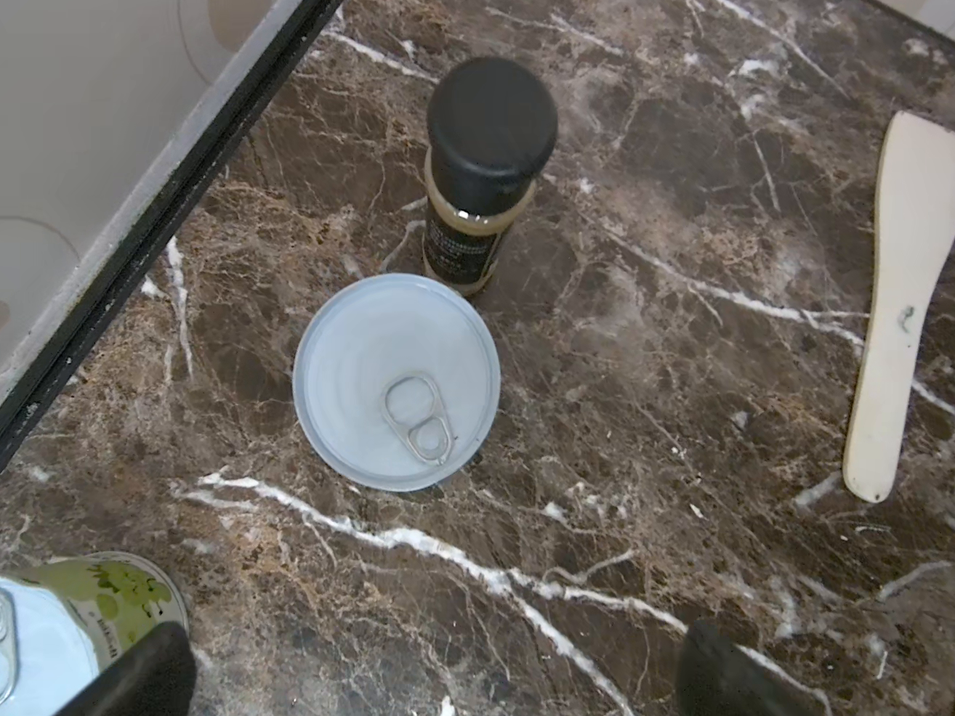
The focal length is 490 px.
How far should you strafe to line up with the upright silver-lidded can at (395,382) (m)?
0.011 m left
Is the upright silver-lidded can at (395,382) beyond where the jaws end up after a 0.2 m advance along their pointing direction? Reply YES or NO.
NO
